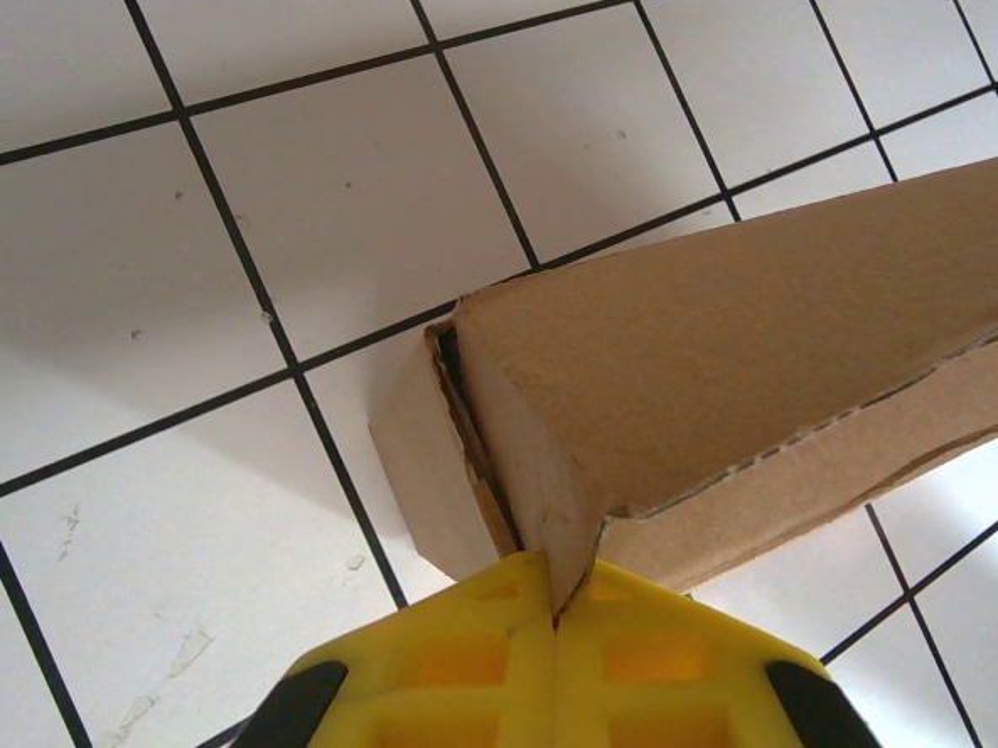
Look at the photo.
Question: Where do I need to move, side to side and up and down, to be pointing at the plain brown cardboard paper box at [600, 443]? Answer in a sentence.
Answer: Shift 0.6 cm to the right and 3.0 cm up.

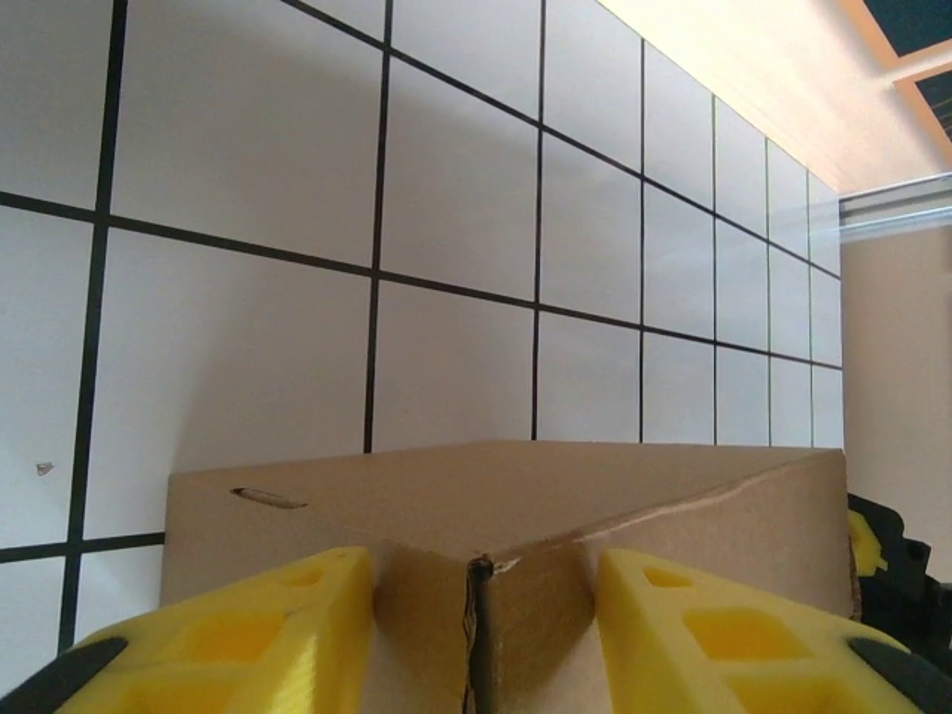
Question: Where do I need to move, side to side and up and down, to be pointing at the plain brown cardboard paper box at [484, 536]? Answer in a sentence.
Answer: Shift 0.0 cm to the right and 0.5 cm up.

